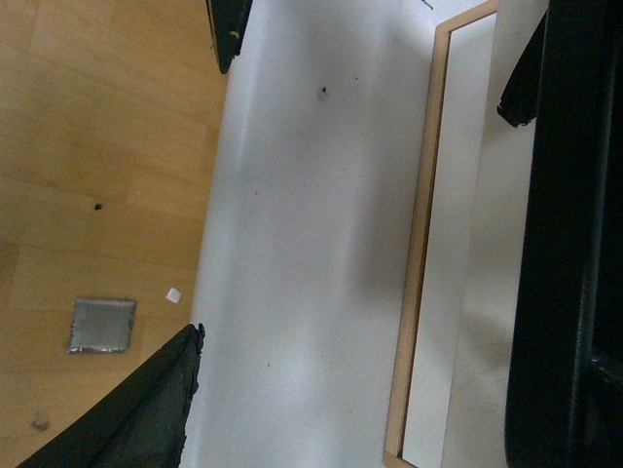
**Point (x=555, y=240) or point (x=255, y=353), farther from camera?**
That would be point (x=255, y=353).

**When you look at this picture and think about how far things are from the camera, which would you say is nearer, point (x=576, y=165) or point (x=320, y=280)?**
I'd say point (x=576, y=165).

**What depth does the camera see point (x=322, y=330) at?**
I'd estimate 26 centimeters.

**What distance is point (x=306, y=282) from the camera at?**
25 centimeters.

